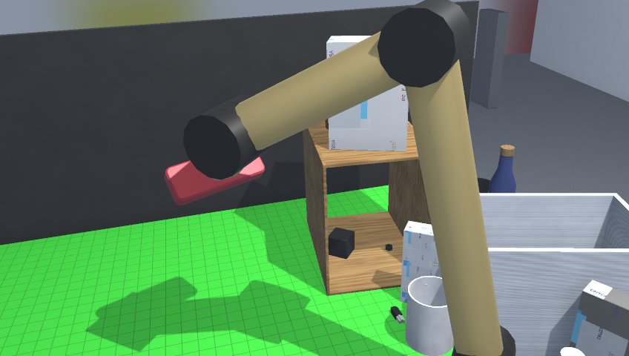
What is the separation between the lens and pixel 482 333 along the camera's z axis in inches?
27.58

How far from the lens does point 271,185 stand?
4.646ft

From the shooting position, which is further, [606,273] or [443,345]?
[443,345]

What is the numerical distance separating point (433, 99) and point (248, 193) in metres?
0.888

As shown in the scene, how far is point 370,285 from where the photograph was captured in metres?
1.074

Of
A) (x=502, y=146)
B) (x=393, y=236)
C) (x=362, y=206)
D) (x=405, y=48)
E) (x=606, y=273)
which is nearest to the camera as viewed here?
(x=405, y=48)

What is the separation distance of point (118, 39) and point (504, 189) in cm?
95.1

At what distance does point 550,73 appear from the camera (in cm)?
508.7

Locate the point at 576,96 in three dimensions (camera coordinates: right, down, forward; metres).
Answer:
(2.248, -0.696, 4.340)

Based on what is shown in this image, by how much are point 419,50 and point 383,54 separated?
4.2 centimetres

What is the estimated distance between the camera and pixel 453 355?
2.450 ft

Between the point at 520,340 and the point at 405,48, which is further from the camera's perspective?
the point at 520,340

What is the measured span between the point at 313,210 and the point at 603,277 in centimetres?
59.0

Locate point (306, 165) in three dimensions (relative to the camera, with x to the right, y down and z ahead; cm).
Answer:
(-1.9, -3.1, 121.2)

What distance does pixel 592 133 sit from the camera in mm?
3561

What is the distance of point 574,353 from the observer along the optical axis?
665 mm

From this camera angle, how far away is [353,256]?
117.4cm
